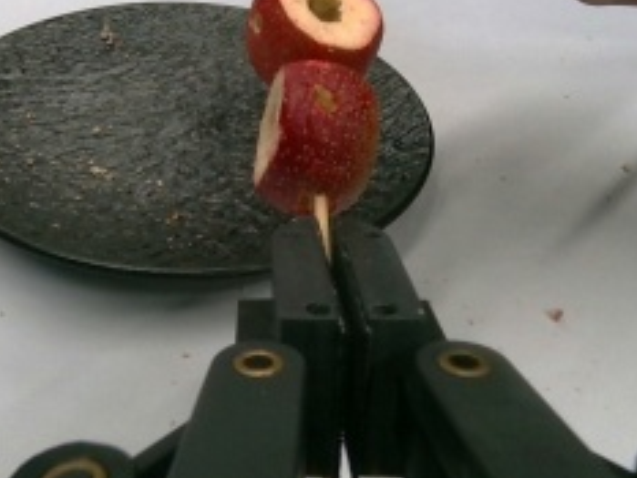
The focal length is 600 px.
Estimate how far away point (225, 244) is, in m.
0.202
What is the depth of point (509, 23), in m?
0.413
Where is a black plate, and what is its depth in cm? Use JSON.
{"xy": [88, 118], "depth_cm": 26.1}
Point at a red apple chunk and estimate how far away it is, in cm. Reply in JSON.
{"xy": [315, 15], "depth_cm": 13.3}
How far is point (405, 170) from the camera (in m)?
0.236
